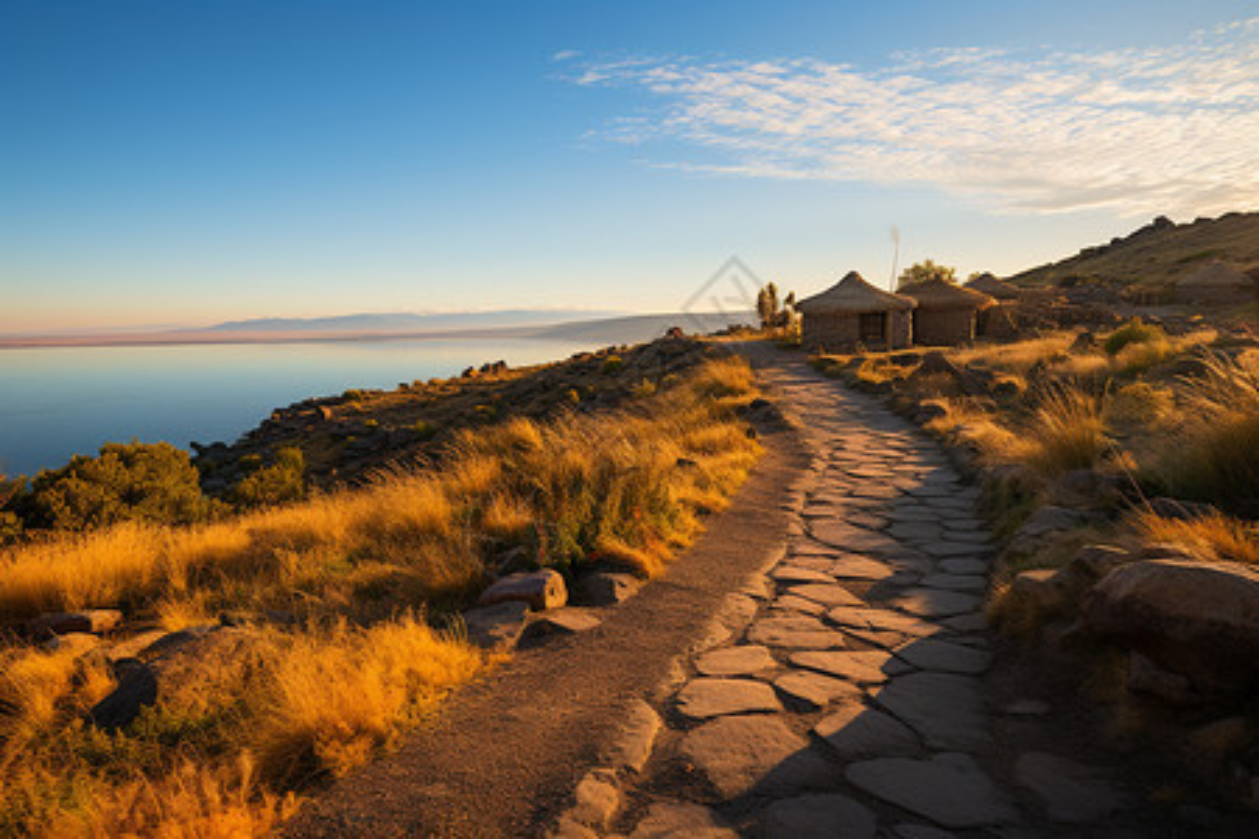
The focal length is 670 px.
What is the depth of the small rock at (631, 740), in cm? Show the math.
Edge pixels: (646, 701), (616, 769)
Physical span ≈ 30.3 cm
Span in the image = sqrt((646 - 616)^2 + (769 - 701)^2) = 74 px
Depth = focal length * physical span / span in the image = 670 * 30.3 / 74 = 274.3 cm
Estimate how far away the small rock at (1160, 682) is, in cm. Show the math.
Edge pixels: (1128, 670), (1200, 696)
Physical span ≈ 28.2 cm
Span in the image = sqrt((1200 - 1128)^2 + (696 - 670)^2) = 77 px
Depth = focal length * physical span / span in the image = 670 * 28.2 / 77 = 245.4 cm
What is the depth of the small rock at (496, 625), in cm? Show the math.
Edge pixels: (464, 627), (531, 614)
Physical span ≈ 39.4 cm
Span in the image = sqrt((531 - 464)^2 + (627 - 614)^2) = 68 px
Depth = focal length * physical span / span in the image = 670 * 39.4 / 68 = 388.2 cm
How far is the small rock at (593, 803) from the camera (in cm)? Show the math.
Edge pixels: (597, 770), (597, 828)
Physical span ≈ 20.4 cm
Span in the image = 828 - 770 = 58 px
Depth = focal length * physical span / span in the image = 670 * 20.4 / 58 = 235.7 cm
